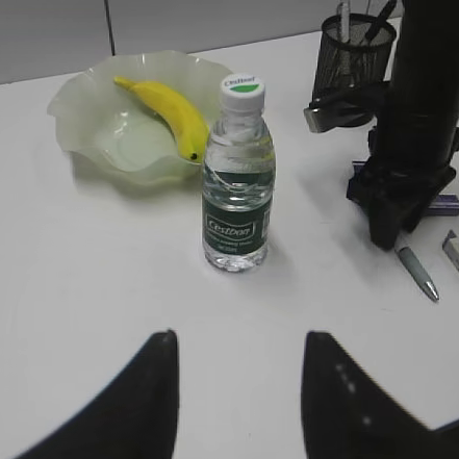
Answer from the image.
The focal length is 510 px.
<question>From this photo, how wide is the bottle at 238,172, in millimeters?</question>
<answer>I'd put it at 54 millimeters.</answer>
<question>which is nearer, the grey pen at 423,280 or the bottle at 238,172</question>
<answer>That would be the bottle.</answer>
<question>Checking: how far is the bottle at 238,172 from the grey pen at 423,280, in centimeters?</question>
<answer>Roughly 19.7 centimeters in a straight line.</answer>
